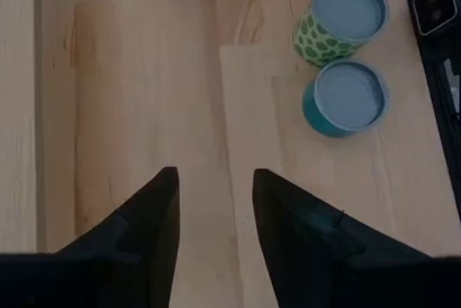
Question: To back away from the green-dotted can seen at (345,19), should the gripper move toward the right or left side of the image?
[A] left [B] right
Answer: A

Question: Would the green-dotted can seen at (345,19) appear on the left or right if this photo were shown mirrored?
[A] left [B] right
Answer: A

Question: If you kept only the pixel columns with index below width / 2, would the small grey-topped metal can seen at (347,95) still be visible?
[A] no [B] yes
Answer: A

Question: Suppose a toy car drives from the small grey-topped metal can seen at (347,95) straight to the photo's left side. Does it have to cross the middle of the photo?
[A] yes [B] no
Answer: A

